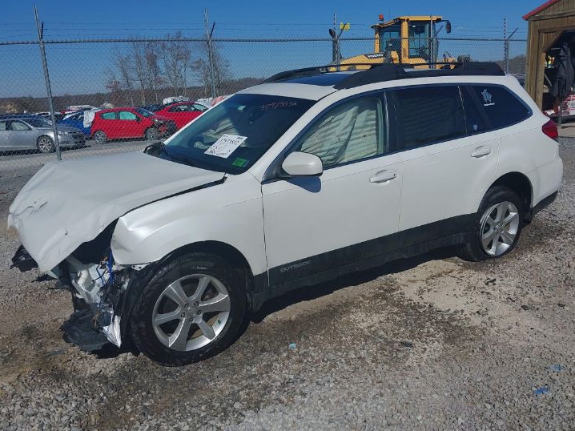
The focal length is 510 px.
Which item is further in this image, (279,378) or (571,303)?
(571,303)

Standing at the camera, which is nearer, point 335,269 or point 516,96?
point 335,269

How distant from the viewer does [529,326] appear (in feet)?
12.4

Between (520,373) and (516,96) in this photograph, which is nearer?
(520,373)

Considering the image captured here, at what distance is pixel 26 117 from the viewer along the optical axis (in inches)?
752

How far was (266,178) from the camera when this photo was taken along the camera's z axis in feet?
11.5

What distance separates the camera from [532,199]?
16.3 feet

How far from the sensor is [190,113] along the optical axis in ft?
71.8

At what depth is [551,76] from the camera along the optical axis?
15.7 m

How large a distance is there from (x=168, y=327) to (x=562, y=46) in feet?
48.0

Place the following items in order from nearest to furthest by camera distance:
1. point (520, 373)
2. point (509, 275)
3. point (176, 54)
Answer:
point (520, 373) → point (509, 275) → point (176, 54)

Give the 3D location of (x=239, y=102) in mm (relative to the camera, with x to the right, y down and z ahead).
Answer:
(-431, -1002, 4564)

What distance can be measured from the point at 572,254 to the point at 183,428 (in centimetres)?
412

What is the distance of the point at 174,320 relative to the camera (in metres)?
3.31

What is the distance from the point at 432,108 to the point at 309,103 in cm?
117

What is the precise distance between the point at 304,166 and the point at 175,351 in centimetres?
147

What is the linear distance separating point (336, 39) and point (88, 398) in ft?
29.9

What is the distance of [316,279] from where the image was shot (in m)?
3.85

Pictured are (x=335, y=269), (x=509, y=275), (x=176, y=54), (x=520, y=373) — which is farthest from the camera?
(x=176, y=54)

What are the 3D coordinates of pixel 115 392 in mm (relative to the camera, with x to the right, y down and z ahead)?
(-1059, 1093, 3168)

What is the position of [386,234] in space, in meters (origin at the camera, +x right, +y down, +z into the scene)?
(0.79, 0.15, 4.11)

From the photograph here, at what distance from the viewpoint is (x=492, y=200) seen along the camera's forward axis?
4.72m

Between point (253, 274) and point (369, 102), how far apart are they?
1647mm
